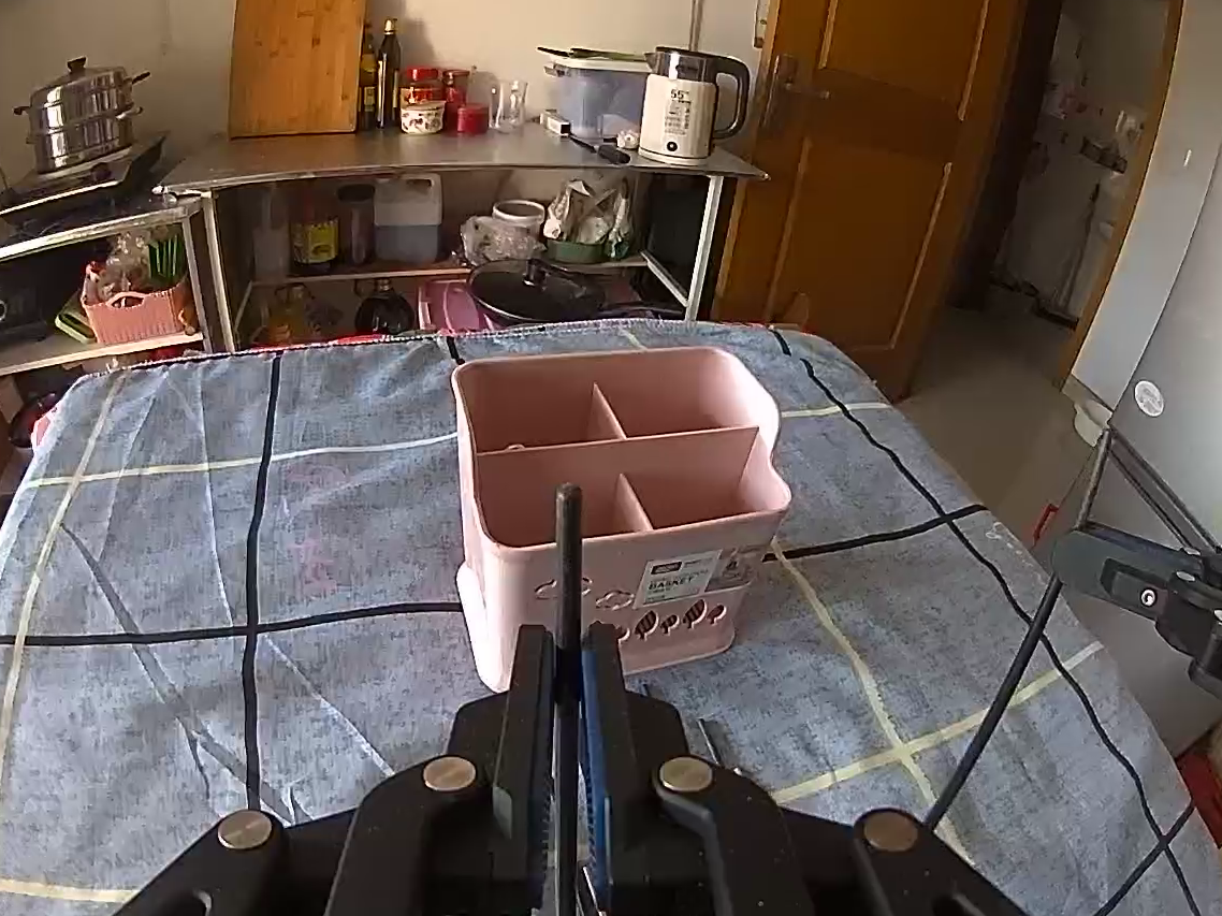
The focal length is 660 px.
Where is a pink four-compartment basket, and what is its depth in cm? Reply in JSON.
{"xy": [719, 539], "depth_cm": 29.4}
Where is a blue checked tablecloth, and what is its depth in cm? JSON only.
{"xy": [204, 539], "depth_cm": 37.7}
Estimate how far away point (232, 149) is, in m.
1.139
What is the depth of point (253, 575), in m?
0.361
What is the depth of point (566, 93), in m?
1.306
